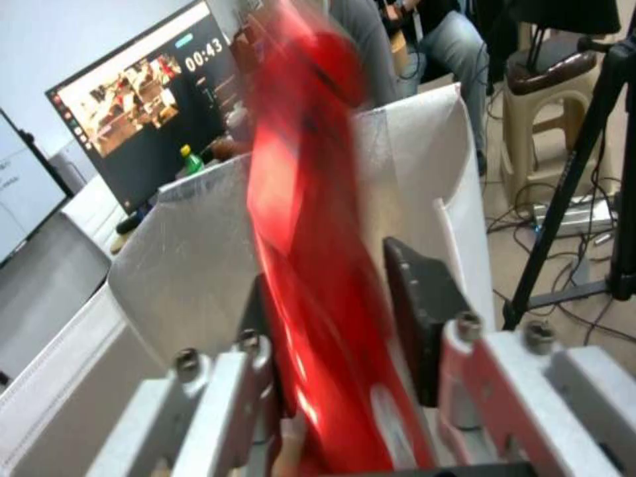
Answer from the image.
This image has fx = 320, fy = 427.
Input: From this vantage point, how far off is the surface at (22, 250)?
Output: The depth is 2086 mm.
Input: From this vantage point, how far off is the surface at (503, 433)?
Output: The depth is 68 mm.
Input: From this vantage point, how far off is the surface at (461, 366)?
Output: The depth is 81 mm.
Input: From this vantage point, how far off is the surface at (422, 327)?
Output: The depth is 90 mm.
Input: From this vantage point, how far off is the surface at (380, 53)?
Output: The depth is 951 mm.
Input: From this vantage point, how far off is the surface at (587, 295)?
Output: The depth is 1105 mm.
